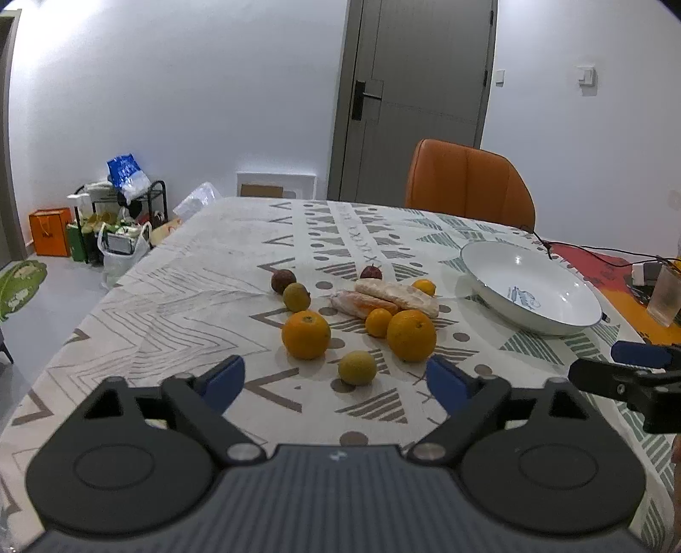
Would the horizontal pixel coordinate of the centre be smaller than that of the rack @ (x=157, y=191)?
no

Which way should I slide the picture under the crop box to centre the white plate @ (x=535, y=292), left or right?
left

